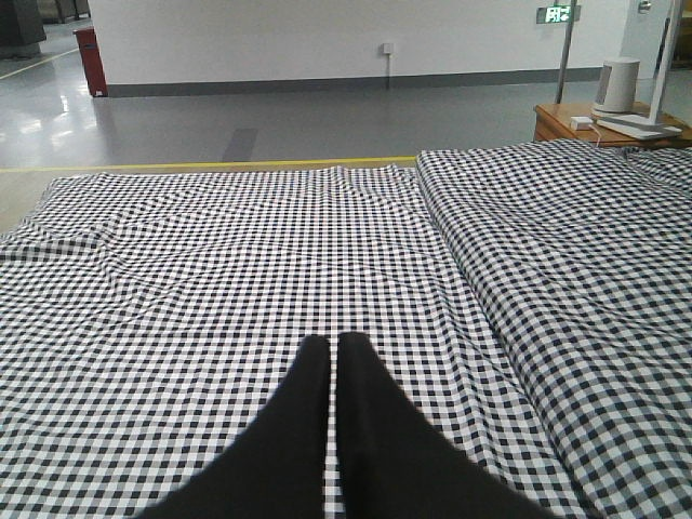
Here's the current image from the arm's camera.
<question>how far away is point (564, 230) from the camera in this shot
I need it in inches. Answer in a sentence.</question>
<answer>Point (564, 230) appears at a camera distance of 39.1 in.</answer>
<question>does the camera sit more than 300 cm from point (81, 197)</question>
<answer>no</answer>
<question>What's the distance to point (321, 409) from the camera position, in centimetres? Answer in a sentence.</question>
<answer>The camera is separated from point (321, 409) by 8.8 cm.</answer>
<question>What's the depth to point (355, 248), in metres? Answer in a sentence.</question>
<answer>The distance from the camera to point (355, 248) is 1.100 m.</answer>
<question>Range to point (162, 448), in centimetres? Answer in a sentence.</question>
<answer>The range from the camera to point (162, 448) is 66.1 cm.</answer>
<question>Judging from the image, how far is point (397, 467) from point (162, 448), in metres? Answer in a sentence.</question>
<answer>Between point (397, 467) and point (162, 448), the distance is 0.671 m.</answer>
